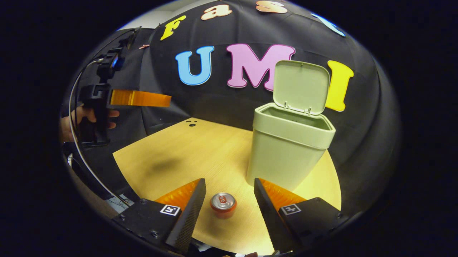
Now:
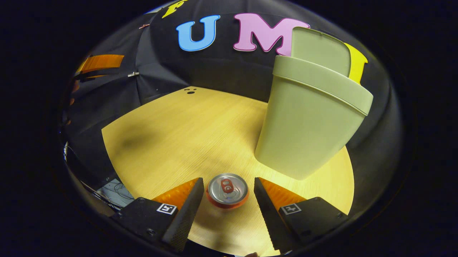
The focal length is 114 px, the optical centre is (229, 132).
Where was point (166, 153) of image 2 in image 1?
[178, 179]
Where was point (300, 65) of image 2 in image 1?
[270, 120]
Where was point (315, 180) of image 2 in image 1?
hidden
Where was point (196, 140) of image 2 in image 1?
[200, 170]
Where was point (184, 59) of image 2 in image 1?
[184, 91]
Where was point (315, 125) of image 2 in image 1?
[284, 160]
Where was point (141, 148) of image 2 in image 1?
[155, 175]
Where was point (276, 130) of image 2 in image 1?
[257, 164]
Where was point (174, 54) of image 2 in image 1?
[175, 84]
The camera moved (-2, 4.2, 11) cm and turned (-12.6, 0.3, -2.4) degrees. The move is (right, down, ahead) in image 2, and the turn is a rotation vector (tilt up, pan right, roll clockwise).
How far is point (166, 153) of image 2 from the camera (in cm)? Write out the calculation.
Match in image 1: (178, 179)
Lens distortion: too large to triangulate
Depth: about 29.4 cm
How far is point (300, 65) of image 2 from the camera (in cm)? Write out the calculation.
Match in image 1: (270, 120)
Lens distortion: too large to triangulate
Depth: about 12.6 cm
